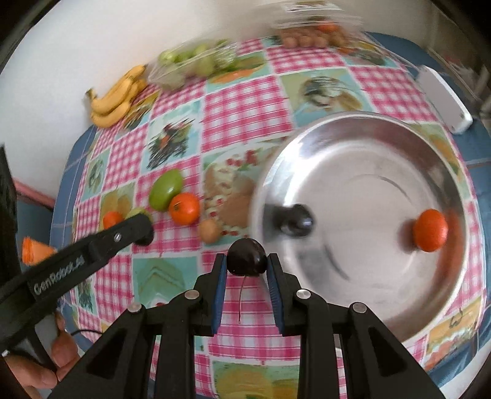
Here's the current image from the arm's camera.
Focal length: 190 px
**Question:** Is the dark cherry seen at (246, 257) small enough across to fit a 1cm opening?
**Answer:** no

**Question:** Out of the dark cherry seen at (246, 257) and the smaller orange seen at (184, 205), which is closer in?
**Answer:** the dark cherry

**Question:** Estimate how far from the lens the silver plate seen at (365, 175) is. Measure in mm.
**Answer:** approximately 165mm

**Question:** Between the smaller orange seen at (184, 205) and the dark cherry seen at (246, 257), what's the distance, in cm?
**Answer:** approximately 10.5cm

